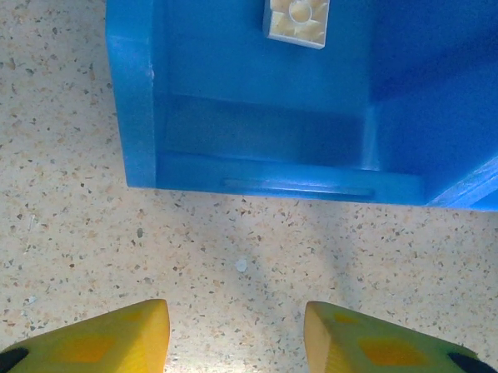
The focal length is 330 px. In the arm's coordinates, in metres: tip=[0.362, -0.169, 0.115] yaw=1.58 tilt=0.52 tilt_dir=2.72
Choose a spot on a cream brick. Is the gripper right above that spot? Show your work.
Cream brick: pixel (296, 21)
Where the gripper would land: (196, 255)
Error right in the picture ~ 0.050 m
Error up in the picture ~ 0.131 m
Picture right, in the arm's axes = (cos(yaw), sin(yaw)) = (cos(1.58), sin(1.58)) = (-0.009, 1.000)
Picture up, in the arm's axes = (-sin(yaw), cos(yaw)) = (-1.000, -0.009)
Move = error right * picture right + error up * picture up = 0.050 * (-0.009, 1.000) + 0.131 * (-1.000, -0.009) = (-0.131, 0.049) m
Target = tip + move = (0.362, -0.169) + (-0.131, 0.049) = (0.231, -0.120) m
Length of the move = sqrt((-0.131)**2 + 0.049**2) = 0.140 m
Lined up (within 0.02 m)? 0.140 >= 0.02, so no
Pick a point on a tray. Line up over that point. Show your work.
Tray: pixel (136, 125)
Where the gripper would land: (196, 255)
Error right in the picture ~ -0.029 m
Error up in the picture ~ 0.058 m
Picture right, in the arm's axes = (cos(yaw), sin(yaw)) = (cos(1.58), sin(1.58)) = (-0.009, 1.000)
Picture up, in the arm's axes = (-sin(yaw), cos(yaw)) = (-1.000, -0.009)
Move = error right * picture right + error up * picture up = -0.029 * (-0.009, 1.000) + 0.058 * (-1.000, -0.009) = (-0.058, -0.030) m
Target = tip + move = (0.362, -0.169) + (-0.058, -0.030) = (0.304, -0.199) m
Length of the move = sqrt((-0.058)**2 + (-0.030)**2) = 0.065 m
Lined up before the move (within 0.02 m)? 0.065 >= 0.02, so no
